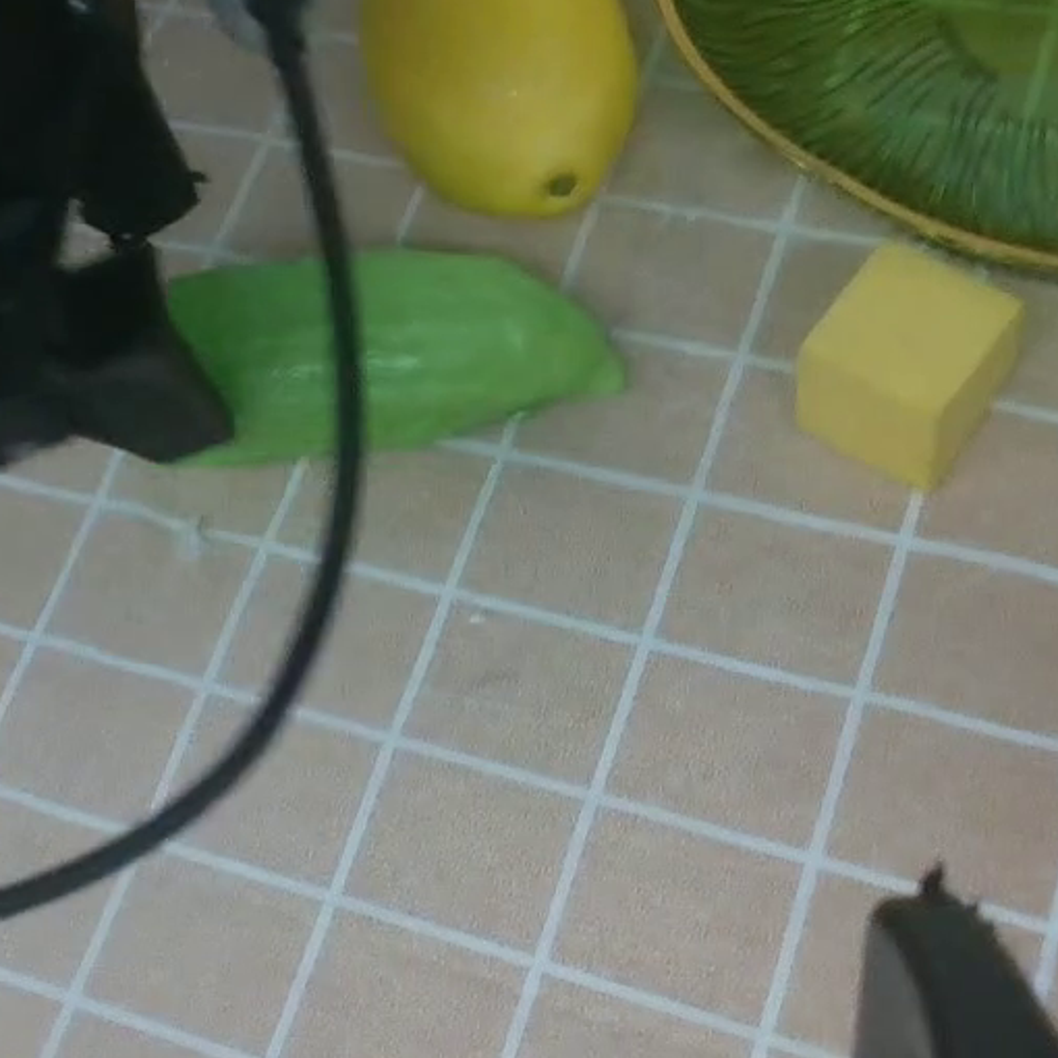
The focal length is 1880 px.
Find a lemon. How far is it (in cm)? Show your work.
Pixel: (498, 52)
Endpoints: (373, 103), (627, 19)
Span in the image = sqrt((627 - 373)^2 + (103 - 19)^2) = 268 px
Actual span: about 6.5 cm
Depth = focal length * actual span / span in the image = 1880 * 6.5 / 268 = 45.6 cm
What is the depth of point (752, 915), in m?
0.40
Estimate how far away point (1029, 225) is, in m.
0.45
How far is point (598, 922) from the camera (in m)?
0.40
